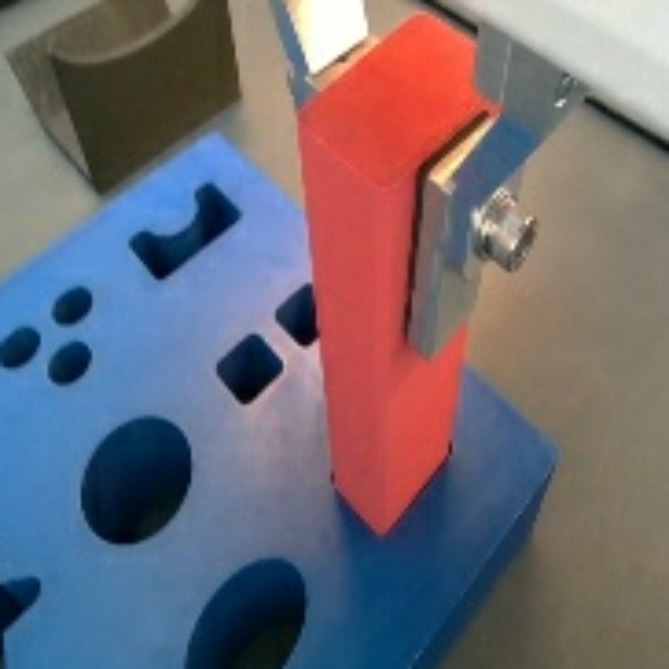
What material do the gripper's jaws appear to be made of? Shiny metal
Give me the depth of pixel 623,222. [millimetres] 344 millimeters
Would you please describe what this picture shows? A metal gripper holds a red rectangular bar upright at a blue block with holes of various shapes, while a brown piece with a curved cutout stands in the background.
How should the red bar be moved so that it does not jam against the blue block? Keep it upright and move it straight, without tilting.
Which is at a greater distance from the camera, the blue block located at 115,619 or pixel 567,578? pixel 567,578
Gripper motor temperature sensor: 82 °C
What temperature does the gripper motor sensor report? 82 °C
